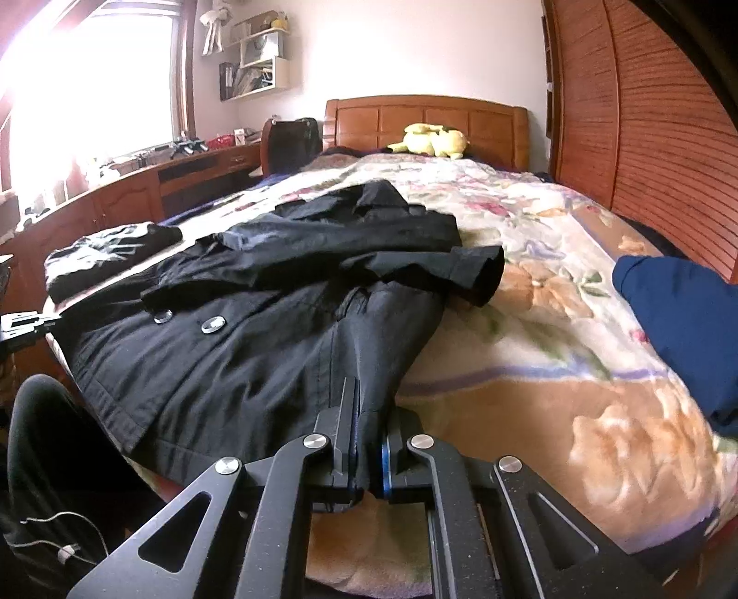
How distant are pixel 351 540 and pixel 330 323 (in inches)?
6.46

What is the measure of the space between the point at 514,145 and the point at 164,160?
219.9 cm

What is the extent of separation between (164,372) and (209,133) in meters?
2.22

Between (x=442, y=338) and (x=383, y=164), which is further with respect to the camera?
(x=383, y=164)

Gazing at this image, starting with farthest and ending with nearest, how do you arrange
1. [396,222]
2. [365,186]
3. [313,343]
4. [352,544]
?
[365,186], [396,222], [313,343], [352,544]

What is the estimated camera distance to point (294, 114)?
5.718 ft

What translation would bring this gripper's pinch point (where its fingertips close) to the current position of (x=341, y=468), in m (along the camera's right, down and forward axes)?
(-0.008, 0.007, -0.058)

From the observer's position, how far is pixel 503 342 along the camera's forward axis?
0.753ft

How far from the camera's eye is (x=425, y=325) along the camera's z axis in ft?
0.61

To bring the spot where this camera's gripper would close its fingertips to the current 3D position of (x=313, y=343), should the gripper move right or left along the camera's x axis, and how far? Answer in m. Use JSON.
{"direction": "left", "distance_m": 0.040}

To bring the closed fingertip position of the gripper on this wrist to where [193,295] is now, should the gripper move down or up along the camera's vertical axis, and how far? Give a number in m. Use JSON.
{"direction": "up", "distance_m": 0.055}

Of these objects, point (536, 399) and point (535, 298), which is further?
point (535, 298)

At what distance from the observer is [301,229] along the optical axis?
0.40 metres

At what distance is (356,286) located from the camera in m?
0.28

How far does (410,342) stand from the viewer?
16.2cm

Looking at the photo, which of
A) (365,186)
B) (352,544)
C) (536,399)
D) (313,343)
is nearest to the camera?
(352,544)

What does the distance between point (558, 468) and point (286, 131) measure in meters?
1.62

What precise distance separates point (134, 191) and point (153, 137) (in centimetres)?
81.8

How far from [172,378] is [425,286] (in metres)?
0.22

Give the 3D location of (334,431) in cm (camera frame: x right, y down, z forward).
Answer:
(-1.0, 3.8, 8.7)

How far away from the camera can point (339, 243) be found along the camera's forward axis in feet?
1.06

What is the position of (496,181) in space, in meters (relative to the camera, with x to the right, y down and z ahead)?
(0.595, -0.599, 1.110)

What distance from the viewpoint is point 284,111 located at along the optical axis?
173.9cm

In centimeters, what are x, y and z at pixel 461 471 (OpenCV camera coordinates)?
(2.5, 4.2, 6.4)

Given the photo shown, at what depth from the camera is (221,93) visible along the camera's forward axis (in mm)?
1509

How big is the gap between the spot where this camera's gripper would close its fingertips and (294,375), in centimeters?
6.8

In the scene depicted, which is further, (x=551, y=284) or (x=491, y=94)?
(x=491, y=94)
